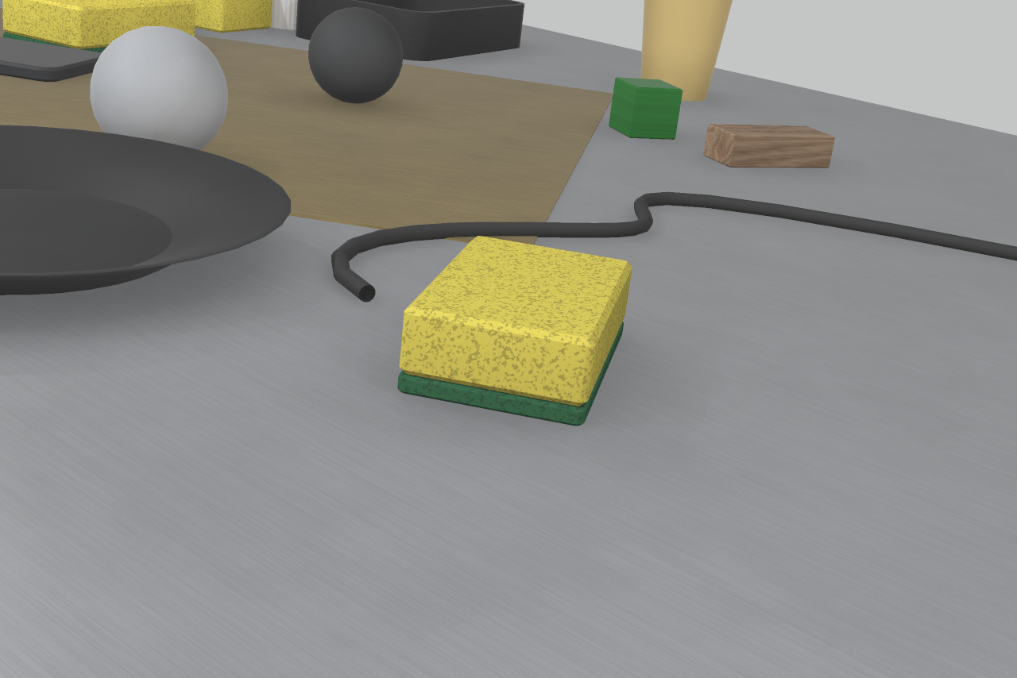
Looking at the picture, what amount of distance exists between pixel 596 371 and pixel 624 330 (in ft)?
0.262

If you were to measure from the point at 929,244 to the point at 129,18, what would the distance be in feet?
1.745

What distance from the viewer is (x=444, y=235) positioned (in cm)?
56.1

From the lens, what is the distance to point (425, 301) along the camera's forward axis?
0.401 metres

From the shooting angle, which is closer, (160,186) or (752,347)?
(752,347)

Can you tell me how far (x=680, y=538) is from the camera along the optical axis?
1.106 ft

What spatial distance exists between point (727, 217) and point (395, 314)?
0.241 metres

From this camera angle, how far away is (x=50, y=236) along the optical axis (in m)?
0.495

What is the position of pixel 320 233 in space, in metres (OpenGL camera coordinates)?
(-0.078, 0.044, -0.553)

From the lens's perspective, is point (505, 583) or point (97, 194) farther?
point (97, 194)

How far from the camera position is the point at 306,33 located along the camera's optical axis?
1034 millimetres

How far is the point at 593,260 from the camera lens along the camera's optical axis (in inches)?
18.20

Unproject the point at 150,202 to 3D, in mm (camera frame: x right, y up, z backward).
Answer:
(-146, 56, -545)

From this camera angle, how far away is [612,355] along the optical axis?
0.452m

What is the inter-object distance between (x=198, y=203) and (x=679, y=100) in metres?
0.372

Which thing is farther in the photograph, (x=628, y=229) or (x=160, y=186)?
(x=628, y=229)

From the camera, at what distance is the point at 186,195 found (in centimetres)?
54.5
